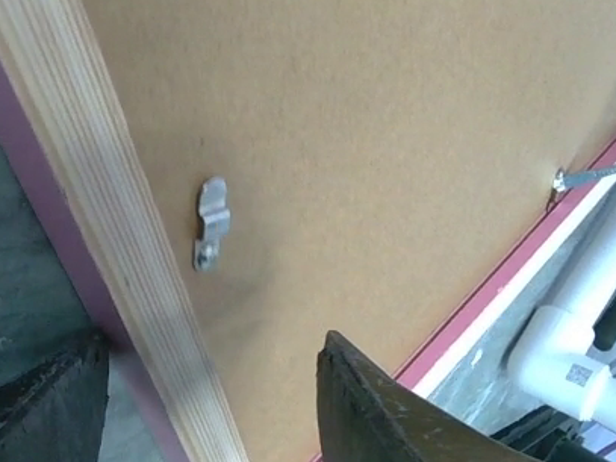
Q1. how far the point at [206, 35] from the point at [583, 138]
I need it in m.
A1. roughly 0.247 m

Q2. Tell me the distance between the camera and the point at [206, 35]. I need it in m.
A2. 0.134 m, roughly.

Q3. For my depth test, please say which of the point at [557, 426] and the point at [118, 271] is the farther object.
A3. It would be the point at [557, 426].

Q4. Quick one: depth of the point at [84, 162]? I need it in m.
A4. I'd say 0.111 m.

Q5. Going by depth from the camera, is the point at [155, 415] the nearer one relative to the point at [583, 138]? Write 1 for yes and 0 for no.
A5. 1

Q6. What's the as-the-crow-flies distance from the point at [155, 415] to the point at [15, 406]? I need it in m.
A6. ~0.072 m

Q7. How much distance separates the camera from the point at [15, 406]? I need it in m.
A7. Approximately 0.090 m.

